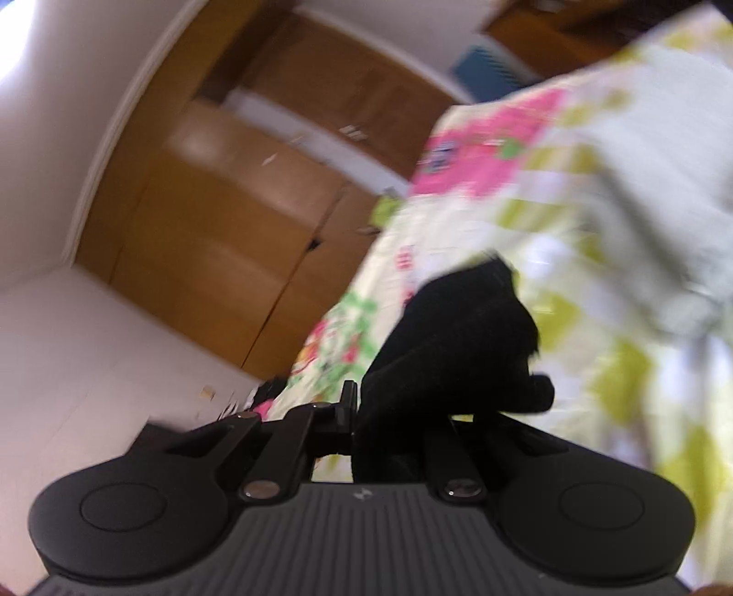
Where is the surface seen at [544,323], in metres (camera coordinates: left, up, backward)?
(-0.183, -0.015, -0.313)

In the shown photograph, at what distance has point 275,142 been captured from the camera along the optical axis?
80.11 inches

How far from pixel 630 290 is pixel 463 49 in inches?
93.12

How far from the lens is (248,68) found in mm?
2259

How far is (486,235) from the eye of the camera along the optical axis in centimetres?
51.8

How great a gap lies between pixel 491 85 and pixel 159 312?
293.8 centimetres

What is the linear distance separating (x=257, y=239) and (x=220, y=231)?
0.924ft

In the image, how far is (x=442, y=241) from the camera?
2.175ft

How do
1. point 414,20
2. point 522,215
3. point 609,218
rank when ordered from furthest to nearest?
point 414,20
point 522,215
point 609,218

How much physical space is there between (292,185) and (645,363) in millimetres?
2220

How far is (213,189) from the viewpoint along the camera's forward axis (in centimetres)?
207.8

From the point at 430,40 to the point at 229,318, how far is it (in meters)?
2.545

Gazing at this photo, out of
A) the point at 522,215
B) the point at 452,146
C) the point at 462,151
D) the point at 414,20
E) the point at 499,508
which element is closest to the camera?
the point at 499,508

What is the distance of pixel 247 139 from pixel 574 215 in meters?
2.226

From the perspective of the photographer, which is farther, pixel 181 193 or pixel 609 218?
pixel 181 193

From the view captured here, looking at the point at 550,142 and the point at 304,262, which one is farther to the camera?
the point at 304,262

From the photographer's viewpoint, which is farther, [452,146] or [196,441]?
[452,146]

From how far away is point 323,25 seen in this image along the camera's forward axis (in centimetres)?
218.1

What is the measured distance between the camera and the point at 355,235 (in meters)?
2.256

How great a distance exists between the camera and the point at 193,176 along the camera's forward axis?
80.21 inches

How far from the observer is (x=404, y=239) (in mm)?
873

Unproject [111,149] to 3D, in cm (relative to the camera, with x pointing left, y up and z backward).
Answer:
(196.3, 123.8, -189.3)

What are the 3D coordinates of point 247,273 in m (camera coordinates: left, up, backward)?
(0.812, 0.247, -2.271)
